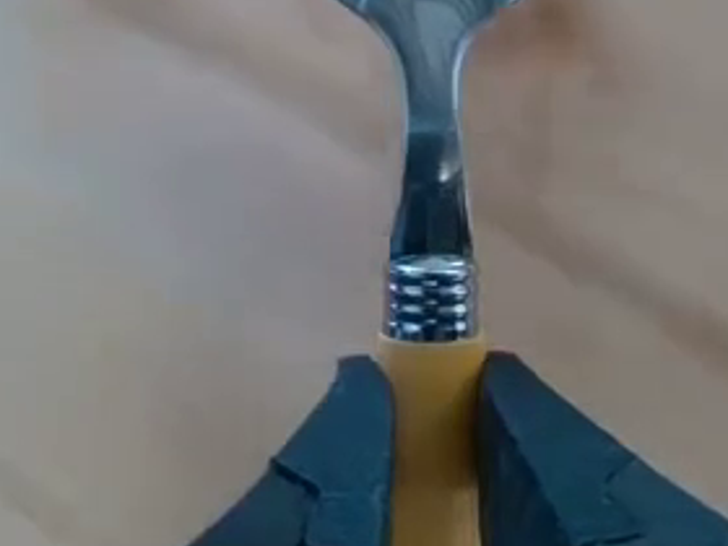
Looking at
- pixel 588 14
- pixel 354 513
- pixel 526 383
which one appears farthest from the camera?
pixel 588 14

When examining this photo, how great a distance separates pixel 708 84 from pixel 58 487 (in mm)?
129

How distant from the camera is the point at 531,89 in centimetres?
13.6

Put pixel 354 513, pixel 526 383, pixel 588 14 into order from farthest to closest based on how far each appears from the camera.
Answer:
pixel 588 14, pixel 526 383, pixel 354 513

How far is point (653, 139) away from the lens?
13.4 cm

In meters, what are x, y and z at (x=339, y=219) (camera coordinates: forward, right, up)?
(0.140, -0.004, 0.009)

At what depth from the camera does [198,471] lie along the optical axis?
14.6 centimetres

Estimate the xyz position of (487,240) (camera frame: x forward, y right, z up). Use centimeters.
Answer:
(13.8, 2.0, 0.5)

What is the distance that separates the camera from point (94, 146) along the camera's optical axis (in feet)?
0.473

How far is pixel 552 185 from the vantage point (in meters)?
0.136

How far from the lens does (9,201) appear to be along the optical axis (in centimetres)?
14.7

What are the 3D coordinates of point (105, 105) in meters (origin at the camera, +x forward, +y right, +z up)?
(0.143, -0.045, 0.029)

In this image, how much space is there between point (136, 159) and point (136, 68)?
0.051 feet

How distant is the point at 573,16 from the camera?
0.134 metres

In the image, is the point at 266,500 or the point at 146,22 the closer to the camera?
the point at 266,500

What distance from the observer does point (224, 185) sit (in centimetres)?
14.2

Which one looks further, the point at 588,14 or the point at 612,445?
the point at 588,14

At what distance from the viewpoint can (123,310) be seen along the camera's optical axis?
0.477 feet

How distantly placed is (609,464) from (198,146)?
0.091 metres

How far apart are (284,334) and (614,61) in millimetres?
69

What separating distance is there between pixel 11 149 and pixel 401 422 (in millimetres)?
91

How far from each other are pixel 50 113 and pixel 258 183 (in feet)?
0.129

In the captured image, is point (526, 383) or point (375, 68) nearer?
point (526, 383)
